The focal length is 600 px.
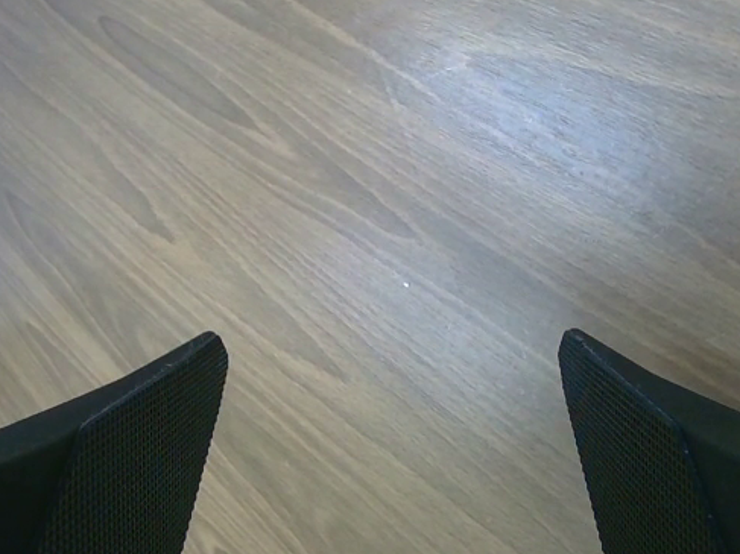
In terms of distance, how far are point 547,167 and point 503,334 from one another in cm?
6.4

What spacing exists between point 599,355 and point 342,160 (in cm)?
17.0

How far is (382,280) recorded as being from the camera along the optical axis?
25.4 centimetres

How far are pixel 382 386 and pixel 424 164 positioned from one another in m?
0.095

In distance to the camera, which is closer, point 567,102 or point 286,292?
point 567,102

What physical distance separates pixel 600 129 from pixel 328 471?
0.188 metres

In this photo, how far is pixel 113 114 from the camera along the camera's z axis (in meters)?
0.364

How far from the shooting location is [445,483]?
24.1 centimetres

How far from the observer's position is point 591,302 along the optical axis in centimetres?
20.2

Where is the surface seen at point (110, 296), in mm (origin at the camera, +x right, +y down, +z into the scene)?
(-158, 12, 374)

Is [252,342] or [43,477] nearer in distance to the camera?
[43,477]

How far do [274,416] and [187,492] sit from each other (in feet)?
0.560

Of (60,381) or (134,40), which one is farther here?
(60,381)

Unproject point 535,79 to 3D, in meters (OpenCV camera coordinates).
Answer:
(0.060, -0.071, 0.210)

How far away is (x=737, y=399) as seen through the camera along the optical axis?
0.177 meters

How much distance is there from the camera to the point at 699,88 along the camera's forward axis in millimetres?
179

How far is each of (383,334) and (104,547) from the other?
0.168 metres

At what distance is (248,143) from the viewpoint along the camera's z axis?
0.298 meters

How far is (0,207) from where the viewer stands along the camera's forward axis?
1.484ft

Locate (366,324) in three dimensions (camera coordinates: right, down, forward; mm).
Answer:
(-1, 20, 260)

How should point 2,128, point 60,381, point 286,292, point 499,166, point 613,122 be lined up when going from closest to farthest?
1. point 613,122
2. point 499,166
3. point 286,292
4. point 60,381
5. point 2,128

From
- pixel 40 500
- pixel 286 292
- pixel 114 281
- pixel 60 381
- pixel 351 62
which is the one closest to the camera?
pixel 40 500

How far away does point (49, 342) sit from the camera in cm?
41.9
